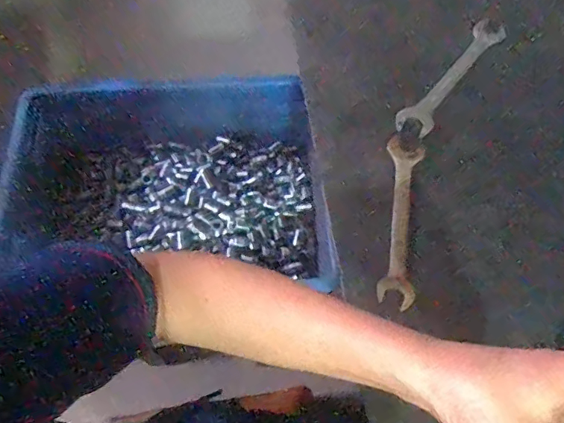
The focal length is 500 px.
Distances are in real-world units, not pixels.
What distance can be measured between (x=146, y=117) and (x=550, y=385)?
585mm

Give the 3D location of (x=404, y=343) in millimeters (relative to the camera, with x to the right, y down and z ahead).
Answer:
(69, 75, 281)

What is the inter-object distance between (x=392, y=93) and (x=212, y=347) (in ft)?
1.762

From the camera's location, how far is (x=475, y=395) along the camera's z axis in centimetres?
24.0

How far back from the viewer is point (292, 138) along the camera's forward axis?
0.752 m

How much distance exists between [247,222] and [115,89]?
24.2 centimetres

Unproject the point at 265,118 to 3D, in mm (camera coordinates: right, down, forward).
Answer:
(-24, -137, 731)

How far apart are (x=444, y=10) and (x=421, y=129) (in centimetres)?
27.0

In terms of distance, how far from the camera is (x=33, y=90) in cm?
59.4

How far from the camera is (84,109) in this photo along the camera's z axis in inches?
25.14

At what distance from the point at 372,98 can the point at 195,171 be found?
0.930ft

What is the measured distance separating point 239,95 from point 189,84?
7.2cm

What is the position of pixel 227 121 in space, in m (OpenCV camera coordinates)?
(-0.078, -0.131, 0.719)

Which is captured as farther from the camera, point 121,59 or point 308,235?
point 121,59

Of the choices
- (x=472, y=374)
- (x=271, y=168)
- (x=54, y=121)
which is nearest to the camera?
(x=472, y=374)

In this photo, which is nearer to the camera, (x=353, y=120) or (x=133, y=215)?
(x=133, y=215)

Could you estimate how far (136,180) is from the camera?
2.286 feet

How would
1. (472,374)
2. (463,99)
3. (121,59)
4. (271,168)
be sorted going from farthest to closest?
1. (121,59)
2. (271,168)
3. (463,99)
4. (472,374)

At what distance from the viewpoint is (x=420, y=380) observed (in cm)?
26.2

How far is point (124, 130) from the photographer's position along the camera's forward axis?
690 millimetres

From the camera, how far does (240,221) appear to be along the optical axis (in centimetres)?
63.3

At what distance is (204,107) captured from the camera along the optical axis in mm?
690

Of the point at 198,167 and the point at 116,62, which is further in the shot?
the point at 116,62
